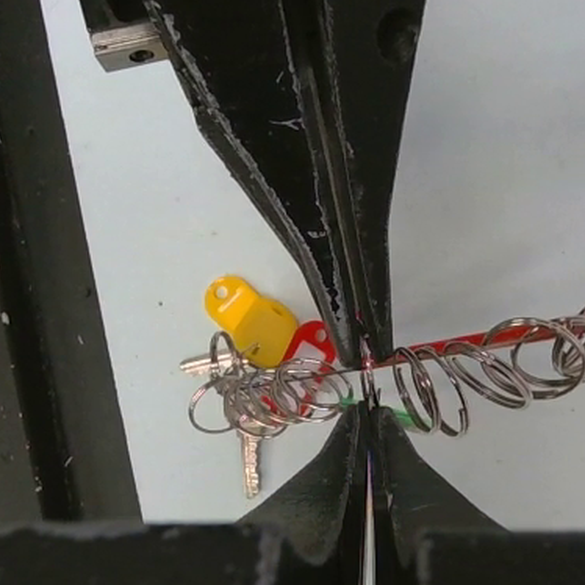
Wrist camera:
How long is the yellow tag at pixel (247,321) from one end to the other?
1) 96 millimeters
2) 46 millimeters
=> 2) 46 millimeters
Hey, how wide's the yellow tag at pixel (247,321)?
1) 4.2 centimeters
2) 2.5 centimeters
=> 2) 2.5 centimeters
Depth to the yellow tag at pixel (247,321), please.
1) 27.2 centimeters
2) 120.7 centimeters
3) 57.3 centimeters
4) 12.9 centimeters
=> 1) 27.2 centimeters
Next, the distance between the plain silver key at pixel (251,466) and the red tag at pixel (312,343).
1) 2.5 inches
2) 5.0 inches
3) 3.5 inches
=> 1) 2.5 inches
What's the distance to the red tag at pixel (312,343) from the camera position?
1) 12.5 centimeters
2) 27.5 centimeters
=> 2) 27.5 centimeters
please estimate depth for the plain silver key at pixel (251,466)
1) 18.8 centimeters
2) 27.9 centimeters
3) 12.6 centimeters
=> 2) 27.9 centimeters
